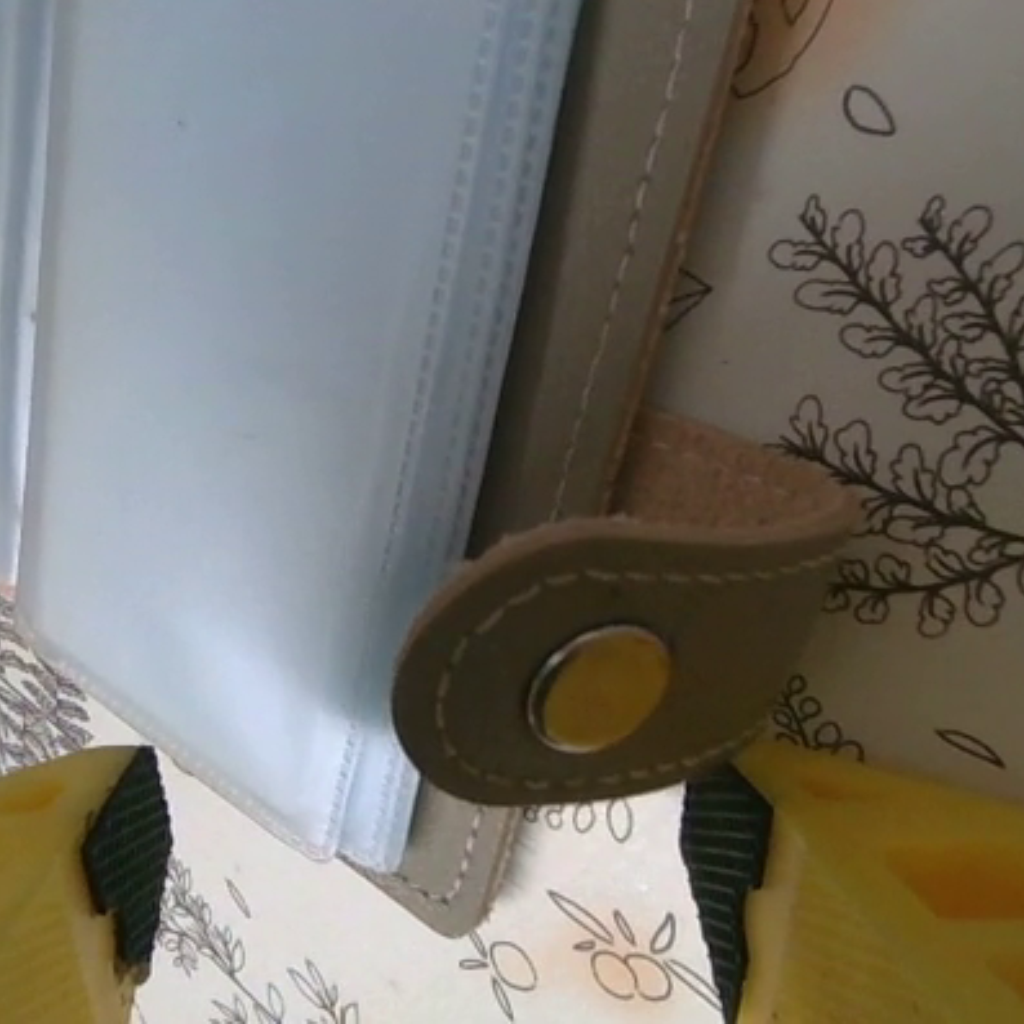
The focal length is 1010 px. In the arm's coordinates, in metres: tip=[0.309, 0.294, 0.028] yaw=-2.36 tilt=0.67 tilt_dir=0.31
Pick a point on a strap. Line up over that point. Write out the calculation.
Strap: at (599, 656)
Going straight down, the gripper lands at: (510, 724)
Error right in the image ≈ 0.023 m
Error up in the image ≈ 0.023 m
Image right, in the arm's axes = (cos(yaw), sin(yaw)) = (cos(-2.36), sin(-2.36)) = (-0.710, -0.704)
Image up, in the arm's axes = (-sin(yaw), cos(yaw)) = (0.704, -0.710)
Move = error right × image right + error up × image up = 0.023 × (-0.710, -0.704) + 0.023 × (0.704, -0.710) = (0.000, -0.033) m
Goal = tip + move = (0.309, 0.294) + (0.000, -0.033) = (0.309, 0.261) m
Length of the move = √(0.000² + (-0.033)²) = 0.033 m
Already lined up (within 0.02 m)? 0.033 ≥ 0.02, so no
